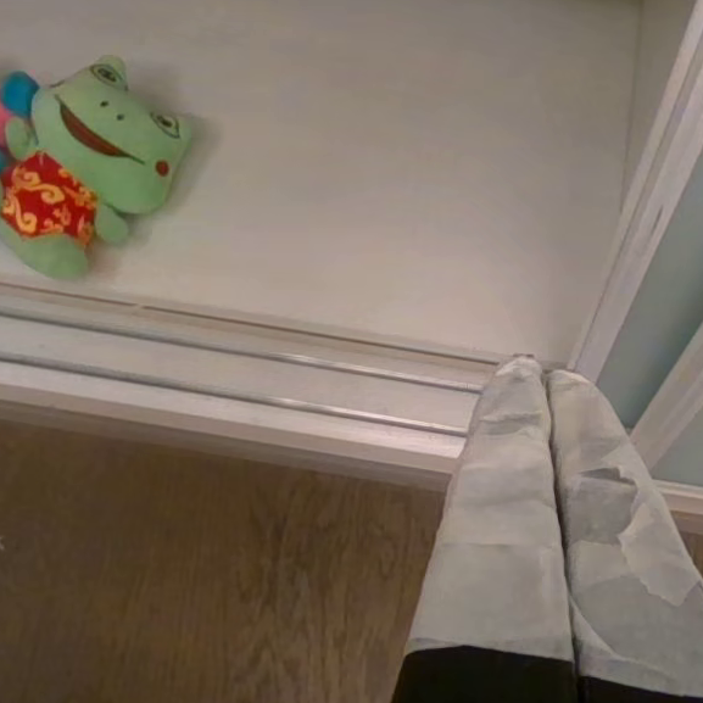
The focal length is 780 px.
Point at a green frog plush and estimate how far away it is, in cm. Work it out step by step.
Pixel: (99, 148)
Edge pixels: (8, 243), (143, 103)
Size in the image = √((143 − 8)² + (243 − 103)²) = 194 px
True size ≈ 17.0 cm
Depth = focal length × true size / size in the image = 780 × 17.0 / 194 = 68.4 cm
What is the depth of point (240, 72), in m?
0.804
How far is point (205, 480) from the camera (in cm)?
75.3
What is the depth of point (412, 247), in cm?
75.4
